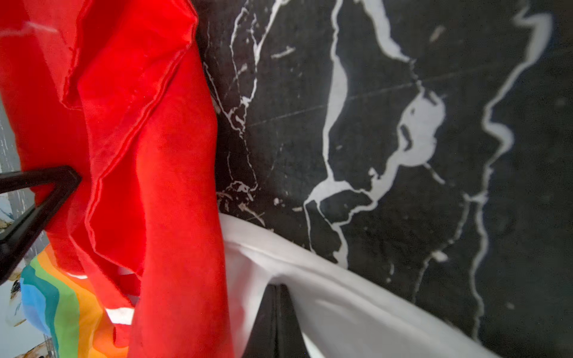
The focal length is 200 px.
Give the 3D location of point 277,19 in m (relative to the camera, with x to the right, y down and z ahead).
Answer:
(-0.001, -0.060, 0.080)

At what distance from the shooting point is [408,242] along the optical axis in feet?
0.221

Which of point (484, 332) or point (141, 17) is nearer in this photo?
point (484, 332)

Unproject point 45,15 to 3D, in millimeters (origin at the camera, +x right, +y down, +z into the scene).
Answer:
(-113, -75, 97)

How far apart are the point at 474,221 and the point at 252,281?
3.50 inches

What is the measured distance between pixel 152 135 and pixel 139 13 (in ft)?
0.176

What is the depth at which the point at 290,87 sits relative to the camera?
0.267 ft

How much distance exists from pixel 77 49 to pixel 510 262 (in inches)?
7.10

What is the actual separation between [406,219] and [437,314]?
0.031 meters

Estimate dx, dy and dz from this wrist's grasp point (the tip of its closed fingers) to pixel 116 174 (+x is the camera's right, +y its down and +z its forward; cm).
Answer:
(-8.0, -5.4, 0.3)

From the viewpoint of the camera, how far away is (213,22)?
0.095 metres

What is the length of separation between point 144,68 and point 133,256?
9.6cm

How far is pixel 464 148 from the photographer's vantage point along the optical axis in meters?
0.058

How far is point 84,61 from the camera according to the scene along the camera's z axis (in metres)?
0.096

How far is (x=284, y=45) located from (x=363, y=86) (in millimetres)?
35

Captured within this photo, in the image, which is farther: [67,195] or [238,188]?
[67,195]

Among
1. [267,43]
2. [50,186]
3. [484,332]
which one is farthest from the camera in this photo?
[50,186]

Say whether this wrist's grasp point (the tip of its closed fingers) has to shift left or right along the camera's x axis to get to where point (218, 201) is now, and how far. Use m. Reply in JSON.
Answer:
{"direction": "left", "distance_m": 0.034}

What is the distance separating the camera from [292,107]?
0.082 metres

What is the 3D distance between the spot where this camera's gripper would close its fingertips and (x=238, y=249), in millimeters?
29

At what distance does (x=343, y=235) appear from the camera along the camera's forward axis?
7.8 centimetres

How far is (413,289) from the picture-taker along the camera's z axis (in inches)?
2.70

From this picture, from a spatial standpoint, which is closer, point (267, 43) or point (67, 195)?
point (267, 43)

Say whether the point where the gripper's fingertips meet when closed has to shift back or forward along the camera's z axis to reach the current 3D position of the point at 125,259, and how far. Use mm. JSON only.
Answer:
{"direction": "forward", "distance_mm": 19}

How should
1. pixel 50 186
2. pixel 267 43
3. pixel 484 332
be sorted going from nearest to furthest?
1. pixel 484 332
2. pixel 267 43
3. pixel 50 186

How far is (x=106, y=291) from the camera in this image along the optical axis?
0.136m

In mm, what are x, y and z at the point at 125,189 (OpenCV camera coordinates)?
(-80, 4, 104)
